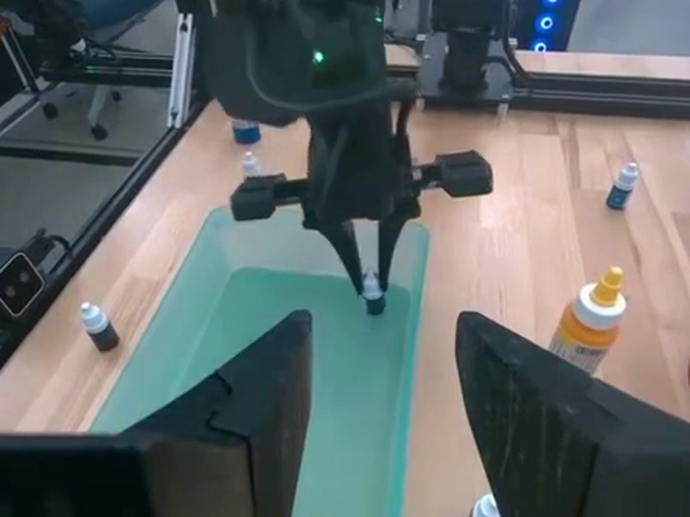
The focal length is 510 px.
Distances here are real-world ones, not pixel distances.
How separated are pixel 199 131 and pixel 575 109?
49.4cm

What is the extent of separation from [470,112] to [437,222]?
23.8cm

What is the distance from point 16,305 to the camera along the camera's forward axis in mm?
416

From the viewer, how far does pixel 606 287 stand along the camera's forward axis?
0.997 feet

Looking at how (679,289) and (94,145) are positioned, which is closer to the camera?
(679,289)

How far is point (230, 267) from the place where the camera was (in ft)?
1.532

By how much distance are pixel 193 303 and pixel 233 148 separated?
0.290 meters

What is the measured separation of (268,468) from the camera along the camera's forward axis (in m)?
0.072

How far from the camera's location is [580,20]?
3.368m

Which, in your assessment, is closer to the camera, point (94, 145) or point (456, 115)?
point (456, 115)

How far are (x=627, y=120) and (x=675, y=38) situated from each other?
3190mm

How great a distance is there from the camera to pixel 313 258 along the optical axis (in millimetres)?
466

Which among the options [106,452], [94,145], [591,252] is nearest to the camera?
[106,452]

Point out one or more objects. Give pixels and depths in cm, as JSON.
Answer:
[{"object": "yellow-topped orange bottle", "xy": [589, 317], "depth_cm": 31.2}]

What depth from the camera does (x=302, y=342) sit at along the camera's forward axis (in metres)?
0.091

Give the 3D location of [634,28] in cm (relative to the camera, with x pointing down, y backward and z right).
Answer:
(-145.6, -323.0, 183.4)

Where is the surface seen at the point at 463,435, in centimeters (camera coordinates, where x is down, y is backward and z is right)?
(12.3, -35.2, 8.3)

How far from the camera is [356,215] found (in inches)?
12.40
